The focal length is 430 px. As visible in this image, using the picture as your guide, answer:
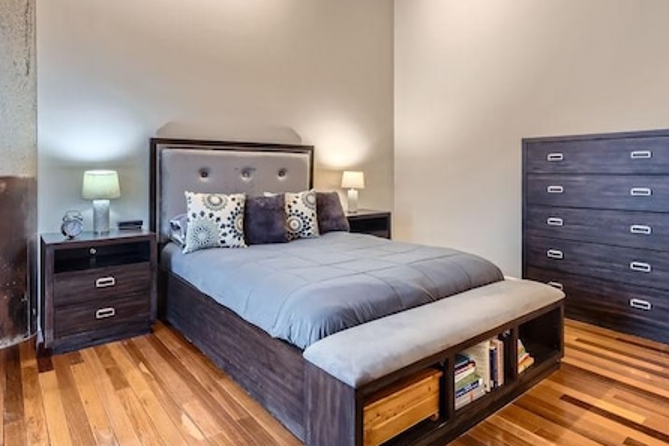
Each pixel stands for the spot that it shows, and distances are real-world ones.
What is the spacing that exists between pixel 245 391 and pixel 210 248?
1037 millimetres

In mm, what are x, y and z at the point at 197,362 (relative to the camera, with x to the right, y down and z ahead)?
(-790, 788, 2488)

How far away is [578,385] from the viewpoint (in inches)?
92.0

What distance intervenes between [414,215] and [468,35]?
1.94m

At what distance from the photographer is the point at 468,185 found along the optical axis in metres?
4.31

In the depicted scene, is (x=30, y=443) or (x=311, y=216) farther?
(x=311, y=216)

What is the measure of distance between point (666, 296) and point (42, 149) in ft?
13.6

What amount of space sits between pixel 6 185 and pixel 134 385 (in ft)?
5.08

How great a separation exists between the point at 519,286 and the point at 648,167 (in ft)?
4.05

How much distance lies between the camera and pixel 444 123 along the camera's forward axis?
176 inches

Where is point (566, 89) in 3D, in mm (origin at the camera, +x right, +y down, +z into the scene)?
(1877, -1098, 3526)

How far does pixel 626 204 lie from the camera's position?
2.92 metres

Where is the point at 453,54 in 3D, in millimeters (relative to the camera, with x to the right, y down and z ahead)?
(1202, -1717, 4314)

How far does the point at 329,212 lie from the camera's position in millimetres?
3678

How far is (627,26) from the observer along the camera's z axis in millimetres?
3146

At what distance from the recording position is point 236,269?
2.36 metres

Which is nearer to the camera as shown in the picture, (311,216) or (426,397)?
(426,397)

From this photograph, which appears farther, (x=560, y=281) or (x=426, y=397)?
(x=560, y=281)

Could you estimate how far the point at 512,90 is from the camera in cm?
387

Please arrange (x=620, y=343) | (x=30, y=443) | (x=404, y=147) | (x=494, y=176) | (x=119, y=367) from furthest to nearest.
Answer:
(x=404, y=147), (x=494, y=176), (x=620, y=343), (x=119, y=367), (x=30, y=443)

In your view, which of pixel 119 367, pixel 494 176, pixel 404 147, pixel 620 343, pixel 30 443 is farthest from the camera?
pixel 404 147

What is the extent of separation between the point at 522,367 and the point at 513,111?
2443 mm

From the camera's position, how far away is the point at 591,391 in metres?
2.27
